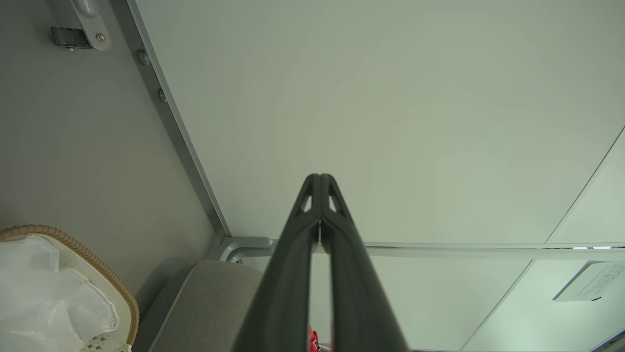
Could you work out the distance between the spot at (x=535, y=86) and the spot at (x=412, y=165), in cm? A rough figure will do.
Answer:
31 cm
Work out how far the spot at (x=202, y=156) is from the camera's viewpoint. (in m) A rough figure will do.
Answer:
0.71 m
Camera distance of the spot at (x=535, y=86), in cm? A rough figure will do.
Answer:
49 cm
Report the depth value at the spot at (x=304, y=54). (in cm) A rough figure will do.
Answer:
52 cm
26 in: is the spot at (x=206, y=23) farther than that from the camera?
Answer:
No
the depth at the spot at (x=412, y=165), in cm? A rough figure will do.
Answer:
66 cm
